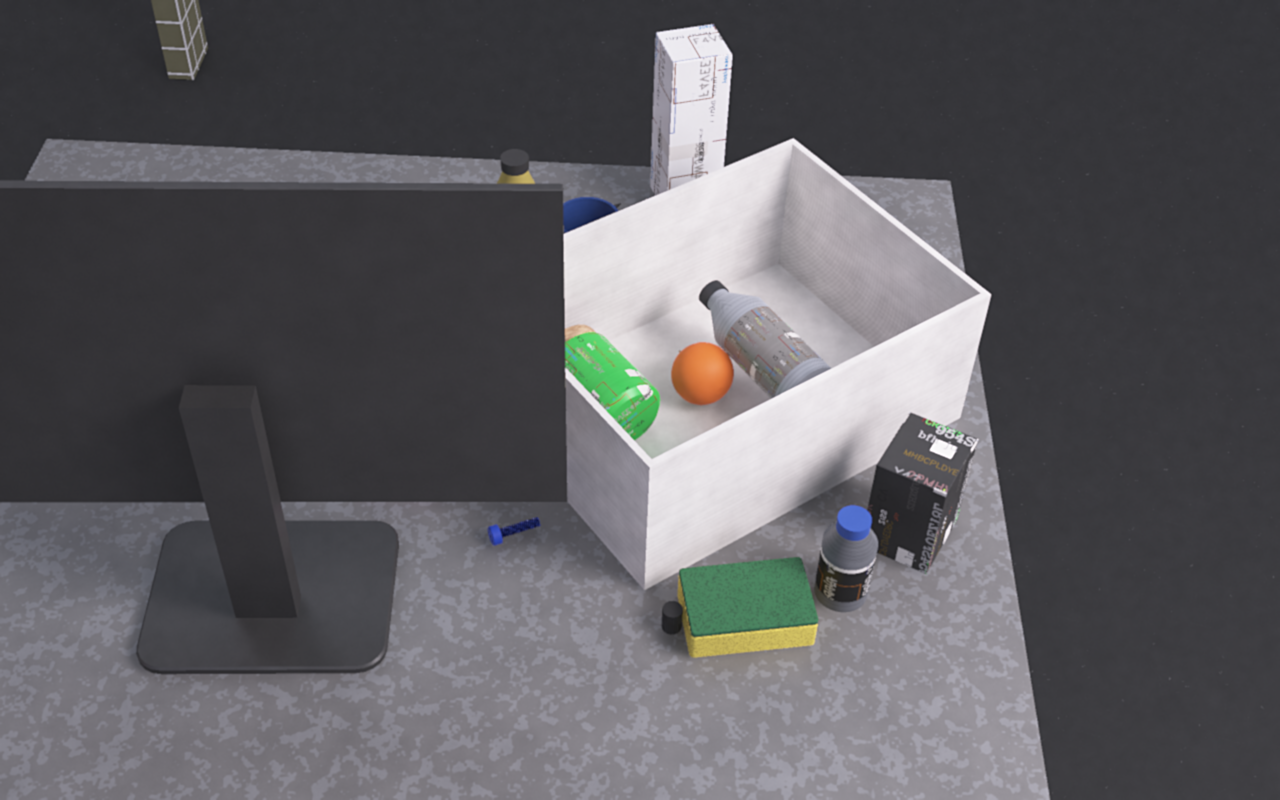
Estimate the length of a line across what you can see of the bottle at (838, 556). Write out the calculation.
Real span ≈ 4.8 cm
Endpoints: (820, 553), (873, 564)
Span in the image = √((873 − 820)² + (564 − 553)²) = 54 px
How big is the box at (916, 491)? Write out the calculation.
Real span ≈ 13.7 cm
Endpoints: (890, 558), (943, 425)
Span in the image = √((943 − 890)² + (558 − 425)²) = 143 px
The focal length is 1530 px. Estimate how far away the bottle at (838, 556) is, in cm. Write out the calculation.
Depth = focal length × real span ÷ span in the image = 1530 × 4.8 ÷ 54 = 136.0 cm
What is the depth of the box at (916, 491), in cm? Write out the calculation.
Depth = focal length × real span ÷ span in the image = 1530 × 13.7 ÷ 143 = 146.6 cm
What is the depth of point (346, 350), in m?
1.181
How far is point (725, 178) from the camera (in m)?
1.601
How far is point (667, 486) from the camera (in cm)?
133.6
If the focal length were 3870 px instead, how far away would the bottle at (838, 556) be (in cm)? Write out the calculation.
Depth = focal length × real span ÷ span in the image = 3870 × 4.8 ÷ 54 = 344.0 cm
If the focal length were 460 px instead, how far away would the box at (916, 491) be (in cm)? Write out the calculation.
Depth = focal length × real span ÷ span in the image = 460 × 13.7 ÷ 143 = 44.1 cm
